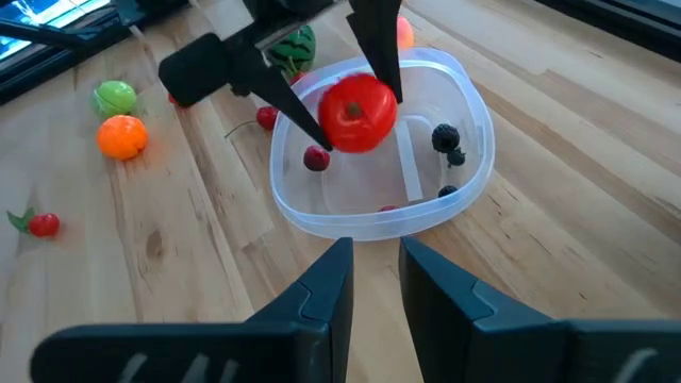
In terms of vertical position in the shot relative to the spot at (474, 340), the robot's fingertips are further up.
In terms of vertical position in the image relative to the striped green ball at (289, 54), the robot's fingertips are further down.
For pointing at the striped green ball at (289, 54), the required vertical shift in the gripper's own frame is up.
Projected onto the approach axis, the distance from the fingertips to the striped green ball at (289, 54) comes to 31 centimeters.
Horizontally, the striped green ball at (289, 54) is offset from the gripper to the left.
